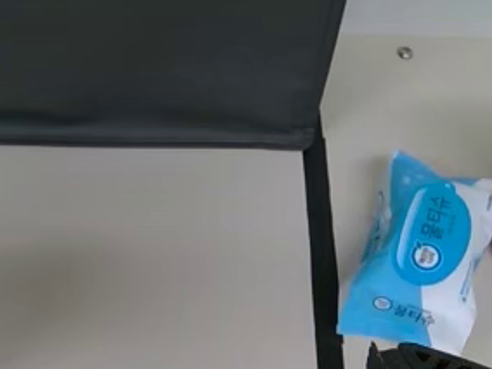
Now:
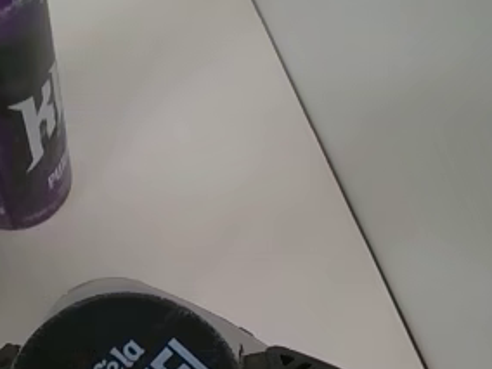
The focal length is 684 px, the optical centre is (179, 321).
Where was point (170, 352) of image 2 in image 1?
moved
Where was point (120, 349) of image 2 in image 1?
out of view
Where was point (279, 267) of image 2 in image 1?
out of view
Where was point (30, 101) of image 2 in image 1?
out of view
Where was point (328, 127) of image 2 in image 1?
out of view
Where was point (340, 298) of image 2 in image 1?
out of view
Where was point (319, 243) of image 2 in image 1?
out of view
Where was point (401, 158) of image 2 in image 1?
out of view
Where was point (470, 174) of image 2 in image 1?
out of view
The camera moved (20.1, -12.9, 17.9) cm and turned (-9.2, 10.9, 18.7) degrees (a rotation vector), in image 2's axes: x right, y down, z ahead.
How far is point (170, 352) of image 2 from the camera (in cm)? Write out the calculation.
Match in image 1: it moved, so can't triangulate
Depth ≈ 10.2 cm
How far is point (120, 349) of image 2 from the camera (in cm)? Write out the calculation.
Match in image 1: out of view, so can't triangulate
Depth ≈ 10.2 cm
